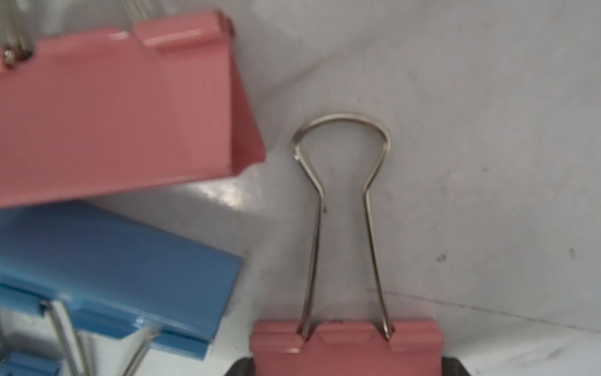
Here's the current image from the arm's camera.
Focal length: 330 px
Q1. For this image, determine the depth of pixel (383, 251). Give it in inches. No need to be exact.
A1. Measured from the camera, pixel (383, 251) is 3 inches away.

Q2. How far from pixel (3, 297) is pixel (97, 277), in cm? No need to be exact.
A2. The real-world distance between pixel (97, 277) and pixel (3, 297) is approximately 3 centimetres.

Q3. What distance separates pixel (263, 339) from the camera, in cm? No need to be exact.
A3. Seen from the camera, pixel (263, 339) lies at a depth of 9 centimetres.

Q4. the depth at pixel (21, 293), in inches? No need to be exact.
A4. The distance between the lens and pixel (21, 293) is 3 inches.

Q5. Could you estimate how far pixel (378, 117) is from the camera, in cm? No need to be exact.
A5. The distance from the camera to pixel (378, 117) is 6 centimetres.

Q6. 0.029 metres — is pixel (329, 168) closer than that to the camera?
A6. no

